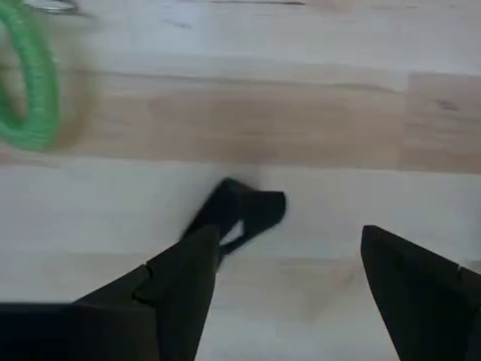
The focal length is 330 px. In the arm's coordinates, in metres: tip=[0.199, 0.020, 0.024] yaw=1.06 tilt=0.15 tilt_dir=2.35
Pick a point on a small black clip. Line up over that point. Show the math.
Small black clip: pixel (241, 215)
Spot straight below the gripper: (280, 206)
Offset right in the image ~ -0.017 m
Offset up in the image ~ -0.004 m
Image right, in the arm's axes = (cos(yaw), sin(yaw)) = (cos(1.06), sin(1.06)) = (0.489, 0.872)
Image up, in the arm's axes = (-sin(yaw), cos(yaw)) = (-0.872, 0.489)
Move = offset right * image right + offset up * image up = -0.017 * (0.489, 0.872) + (-0.004) * (-0.872, 0.489) = (-0.005, -0.017) m
New position = tip + move = (0.199, 0.020) + (-0.005, -0.017) = (0.194, 0.003) m
Length of the move = sqrt((-0.005)**2 + (-0.017)**2) = 0.018 m
Lined up before the move (within 0.02 m)? 0.018 < 0.02, so yes
